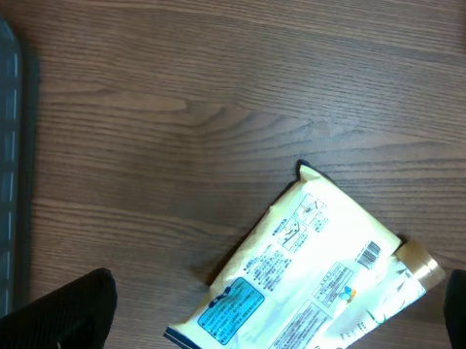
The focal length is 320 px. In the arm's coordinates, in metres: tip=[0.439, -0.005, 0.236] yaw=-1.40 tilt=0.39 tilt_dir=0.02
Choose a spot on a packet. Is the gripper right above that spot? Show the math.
Packet: pixel (316, 280)
Where the gripper would land: (259, 191)
Offset right in the image ~ 0.054 m
Offset up in the image ~ -0.082 m
Image right, in the arm's axes = (cos(yaw), sin(yaw)) = (cos(-1.40), sin(-1.40)) = (0.170, -0.985)
Image up, in the arm's axes = (-sin(yaw), cos(yaw)) = (0.985, 0.170)
Move = offset right * image right + offset up * image up = 0.054 * (0.170, -0.985) + (-0.082) * (0.985, 0.170) = (-0.072, -0.067) m
New position = tip + move = (0.439, -0.005) + (-0.072, -0.067) = (0.367, -0.072) m
Length of the move = sqrt((-0.072)**2 + (-0.067)**2) = 0.098 m
Lined up (within 0.02 m)? 0.098 >= 0.02, so no
